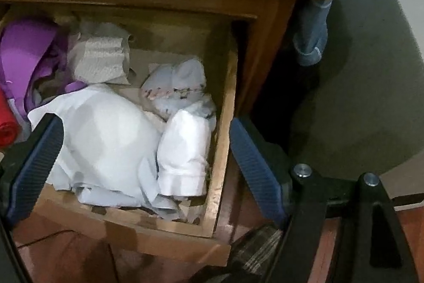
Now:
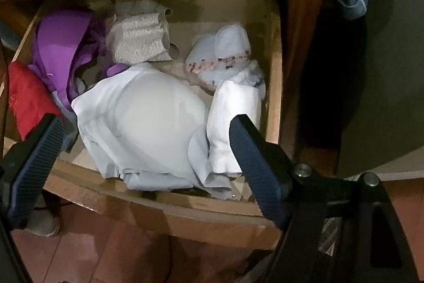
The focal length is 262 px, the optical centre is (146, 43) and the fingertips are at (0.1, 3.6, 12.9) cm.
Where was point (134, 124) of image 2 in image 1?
[88, 141]
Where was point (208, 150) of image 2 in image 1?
[157, 172]
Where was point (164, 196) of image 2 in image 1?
[113, 212]
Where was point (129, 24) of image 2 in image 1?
[92, 44]
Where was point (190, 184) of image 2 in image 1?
[138, 203]
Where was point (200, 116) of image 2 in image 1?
[151, 140]
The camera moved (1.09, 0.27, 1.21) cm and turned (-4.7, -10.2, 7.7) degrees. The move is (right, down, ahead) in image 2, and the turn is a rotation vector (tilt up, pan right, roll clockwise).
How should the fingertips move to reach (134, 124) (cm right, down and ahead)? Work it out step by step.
Match in image 1: (88, 141)
Lens distortion: too large to triangulate
Estimated depth ≈ 25.4 cm
Right of the camera ≈ -1.2 cm
Down from the camera ≈ 8.1 cm
Offset = (right, down, depth) - fingertips = (-1.2, 8.1, 25.4) - (0.1, 3.6, 12.9) = (-1.3, 4.5, 12.5) cm
Would closing now pinch that exact spot? no
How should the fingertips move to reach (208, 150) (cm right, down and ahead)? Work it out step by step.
Match in image 1: (157, 172)
Lens distortion: too large to triangulate
Estimated depth ≈ 22.7 cm
Right of the camera ≈ 5.8 cm
Down from the camera ≈ 10.0 cm
Offset = (right, down, depth) - fingertips = (5.8, 10.0, 22.7) - (0.1, 3.6, 12.9) = (5.7, 6.4, 9.8) cm
Would closing now pinch that exact spot? no
